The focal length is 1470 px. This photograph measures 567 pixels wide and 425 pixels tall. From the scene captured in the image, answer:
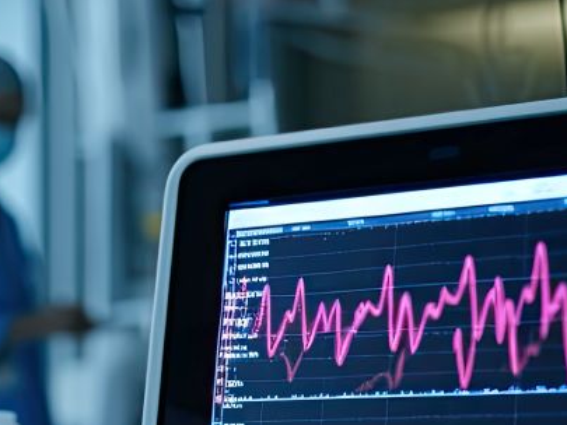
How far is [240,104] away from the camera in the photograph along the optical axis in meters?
4.53

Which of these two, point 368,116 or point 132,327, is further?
point 368,116

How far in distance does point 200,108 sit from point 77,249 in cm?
115

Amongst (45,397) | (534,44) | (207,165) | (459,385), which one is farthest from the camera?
(534,44)

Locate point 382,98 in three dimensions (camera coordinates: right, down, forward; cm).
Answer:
(33, -38, 489)

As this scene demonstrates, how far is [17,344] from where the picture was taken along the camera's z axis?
3777 mm

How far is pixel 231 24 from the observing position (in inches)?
184

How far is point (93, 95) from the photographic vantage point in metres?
3.94

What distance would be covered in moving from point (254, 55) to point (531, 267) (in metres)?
3.72

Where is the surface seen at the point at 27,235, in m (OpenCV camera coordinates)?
(-0.89, 0.08, 5.07)

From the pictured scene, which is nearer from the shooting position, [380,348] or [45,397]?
[380,348]

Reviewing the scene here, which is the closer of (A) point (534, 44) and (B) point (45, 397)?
(B) point (45, 397)

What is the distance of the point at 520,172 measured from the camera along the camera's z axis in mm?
861

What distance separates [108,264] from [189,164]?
3.51 meters

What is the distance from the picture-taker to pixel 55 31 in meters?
5.14

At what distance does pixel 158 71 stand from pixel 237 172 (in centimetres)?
344

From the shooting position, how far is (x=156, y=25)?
14.4ft

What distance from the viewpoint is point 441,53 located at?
484 cm

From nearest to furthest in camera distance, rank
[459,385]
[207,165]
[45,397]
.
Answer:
[459,385] < [207,165] < [45,397]

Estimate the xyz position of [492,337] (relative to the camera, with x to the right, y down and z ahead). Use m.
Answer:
(0.12, 0.07, 0.84)

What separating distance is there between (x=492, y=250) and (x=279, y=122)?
13.3ft

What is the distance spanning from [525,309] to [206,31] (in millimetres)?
3840

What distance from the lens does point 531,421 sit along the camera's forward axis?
816 millimetres
